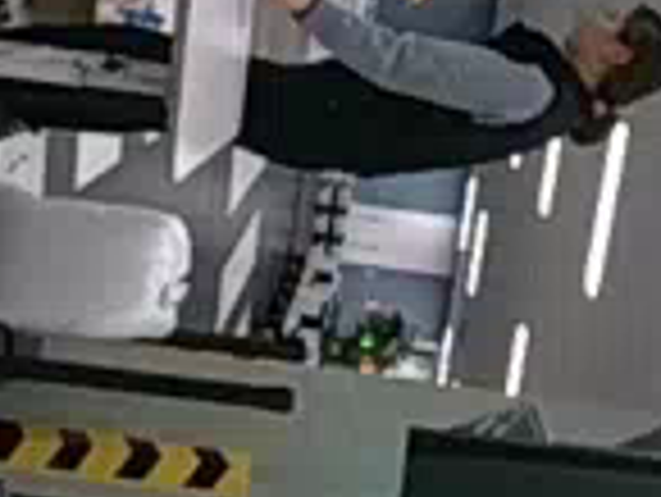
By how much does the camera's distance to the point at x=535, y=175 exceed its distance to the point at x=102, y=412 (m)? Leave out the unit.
6.52
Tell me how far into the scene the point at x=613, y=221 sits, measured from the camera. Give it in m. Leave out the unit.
6.58
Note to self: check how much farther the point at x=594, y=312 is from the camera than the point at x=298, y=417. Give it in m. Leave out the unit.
3.71
